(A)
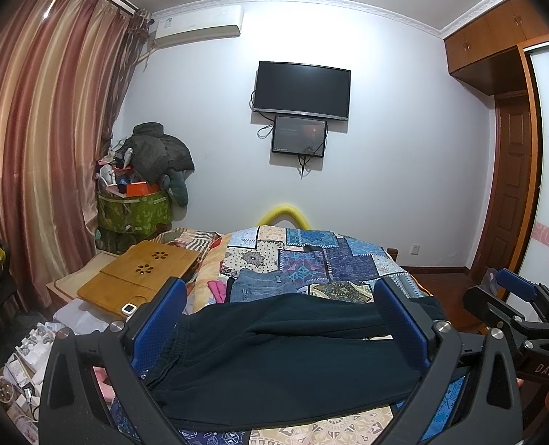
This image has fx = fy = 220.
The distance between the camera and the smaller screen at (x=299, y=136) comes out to 1.57 m.
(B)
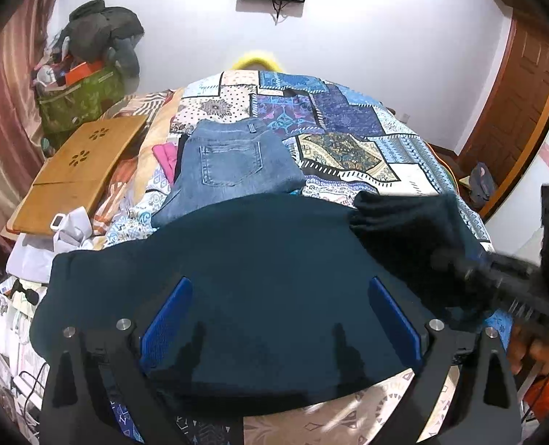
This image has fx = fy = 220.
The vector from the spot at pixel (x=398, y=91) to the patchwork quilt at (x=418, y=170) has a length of 1.41 m.
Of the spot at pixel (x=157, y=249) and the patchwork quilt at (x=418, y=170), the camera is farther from the patchwork quilt at (x=418, y=170).
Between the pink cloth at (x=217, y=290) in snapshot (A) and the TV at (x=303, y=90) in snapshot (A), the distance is 1.49 m.
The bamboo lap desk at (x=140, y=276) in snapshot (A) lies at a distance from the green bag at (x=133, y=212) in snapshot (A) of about 0.91 m.
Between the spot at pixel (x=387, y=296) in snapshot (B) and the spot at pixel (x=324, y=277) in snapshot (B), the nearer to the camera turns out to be the spot at pixel (x=387, y=296) in snapshot (B).
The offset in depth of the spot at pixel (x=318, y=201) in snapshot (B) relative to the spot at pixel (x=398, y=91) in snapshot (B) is -1.07 m.
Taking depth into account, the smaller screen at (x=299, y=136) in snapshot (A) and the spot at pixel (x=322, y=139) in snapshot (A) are 0.17 m apart.
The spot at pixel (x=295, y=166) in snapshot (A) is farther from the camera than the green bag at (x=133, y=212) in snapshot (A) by 0.30 m.
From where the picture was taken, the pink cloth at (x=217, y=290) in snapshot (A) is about 0.69 m away.
